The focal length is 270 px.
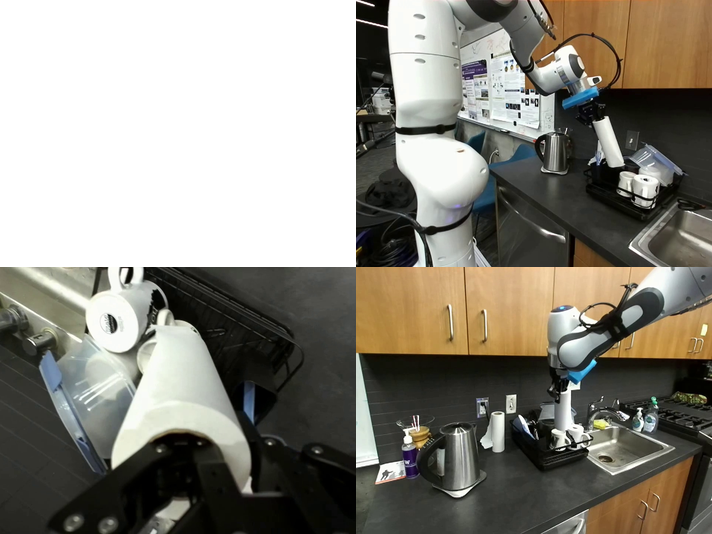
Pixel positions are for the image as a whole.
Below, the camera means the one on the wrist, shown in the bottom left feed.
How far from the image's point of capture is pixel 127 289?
14.61 inches

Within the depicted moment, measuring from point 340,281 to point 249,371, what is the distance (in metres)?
0.19

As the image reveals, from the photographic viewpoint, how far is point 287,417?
0.52 m

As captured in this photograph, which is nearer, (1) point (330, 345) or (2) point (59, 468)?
(1) point (330, 345)

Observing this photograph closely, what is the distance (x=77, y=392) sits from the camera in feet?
1.16

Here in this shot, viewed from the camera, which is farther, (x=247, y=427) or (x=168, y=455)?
(x=247, y=427)

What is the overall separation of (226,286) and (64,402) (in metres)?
0.31

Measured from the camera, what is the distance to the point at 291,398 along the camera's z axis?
1.630 feet

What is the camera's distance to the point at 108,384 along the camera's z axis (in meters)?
0.36

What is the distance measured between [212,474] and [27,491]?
1.665 ft

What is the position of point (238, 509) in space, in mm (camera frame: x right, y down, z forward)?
(17, 31, 77)

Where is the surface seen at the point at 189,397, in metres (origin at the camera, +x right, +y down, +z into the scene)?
(0.005, -0.001, 0.128)

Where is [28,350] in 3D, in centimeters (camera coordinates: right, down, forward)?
(-33.4, -11.3, 60.3)

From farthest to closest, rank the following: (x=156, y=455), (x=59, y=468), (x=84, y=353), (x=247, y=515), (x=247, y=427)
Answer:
(x=59, y=468) → (x=84, y=353) → (x=247, y=427) → (x=156, y=455) → (x=247, y=515)

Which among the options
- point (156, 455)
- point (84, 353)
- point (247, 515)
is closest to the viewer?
point (247, 515)

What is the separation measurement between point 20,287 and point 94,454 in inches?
22.20

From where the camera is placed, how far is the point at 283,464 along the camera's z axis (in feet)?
0.34

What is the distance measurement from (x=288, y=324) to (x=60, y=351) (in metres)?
0.51

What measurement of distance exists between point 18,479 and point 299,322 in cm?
55.8

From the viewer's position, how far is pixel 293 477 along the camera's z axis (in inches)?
3.76

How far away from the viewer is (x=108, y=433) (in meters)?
0.37

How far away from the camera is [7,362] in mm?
698

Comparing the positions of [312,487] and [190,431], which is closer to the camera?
[312,487]
